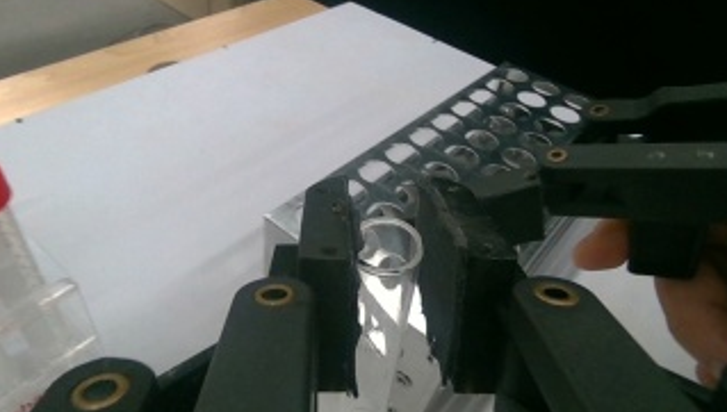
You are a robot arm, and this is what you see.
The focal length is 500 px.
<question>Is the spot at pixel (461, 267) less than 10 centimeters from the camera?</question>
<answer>Yes</answer>
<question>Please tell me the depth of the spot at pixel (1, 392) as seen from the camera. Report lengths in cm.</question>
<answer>18.2 centimeters</answer>
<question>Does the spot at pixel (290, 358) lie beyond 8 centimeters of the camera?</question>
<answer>No</answer>
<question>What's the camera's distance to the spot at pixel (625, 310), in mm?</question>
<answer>308 millimeters</answer>
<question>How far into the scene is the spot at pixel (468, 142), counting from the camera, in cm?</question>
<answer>28.7 centimeters</answer>
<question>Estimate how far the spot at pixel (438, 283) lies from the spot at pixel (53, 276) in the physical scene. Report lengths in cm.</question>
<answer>16.5 centimeters</answer>
